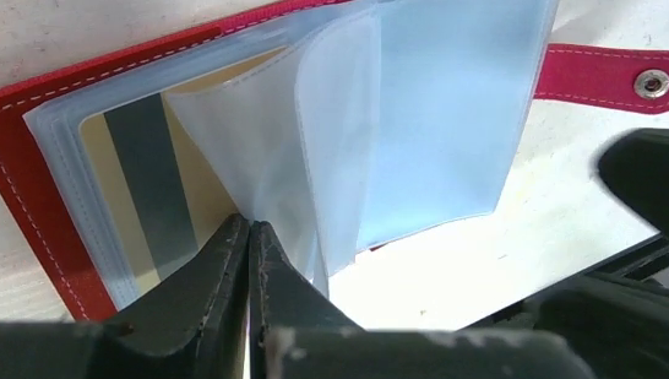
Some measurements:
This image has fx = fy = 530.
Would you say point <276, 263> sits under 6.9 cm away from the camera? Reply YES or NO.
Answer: NO
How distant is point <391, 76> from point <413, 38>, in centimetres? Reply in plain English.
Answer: In the real scene, point <413, 38> and point <391, 76> are separated by 1.2 cm, point to point.
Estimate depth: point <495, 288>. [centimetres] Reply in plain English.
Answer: Relative to the camera, point <495, 288> sits at a depth of 30.7 cm.
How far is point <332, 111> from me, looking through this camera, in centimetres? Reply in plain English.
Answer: From where the picture was taken, point <332, 111> is about 14.0 cm away.
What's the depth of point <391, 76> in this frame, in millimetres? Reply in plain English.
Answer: The range from the camera to point <391, 76> is 153 mm.
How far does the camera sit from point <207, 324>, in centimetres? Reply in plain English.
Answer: Point <207, 324> sits 7.6 cm from the camera.
